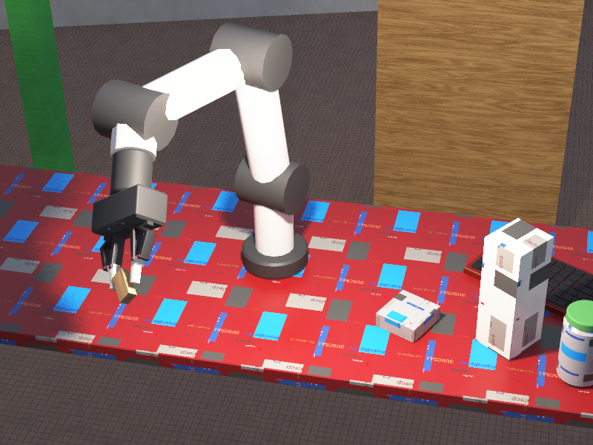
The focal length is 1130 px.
Determine whether the block at (124, 286) or the surface at (119, 77) is closer to the camera.

The block at (124, 286).

Which is further into the scene, the surface at (225, 99) or the box at (514, 288)?

The surface at (225, 99).

In this picture, how far from the camera is the surface at (259, 153)?

Approx. 1.89 m.

Which one's further back, the surface at (88, 84) or the surface at (247, 70)?

The surface at (88, 84).

Measure the block at (124, 286) to the surface at (225, 99), straight line.

Approx. 3.02 m.

For this image, determine the depth of the surface at (519, 328).

Approx. 1.81 m.

Distance, the surface at (571, 326) to the surface at (88, 84)?

Approx. 3.36 m.

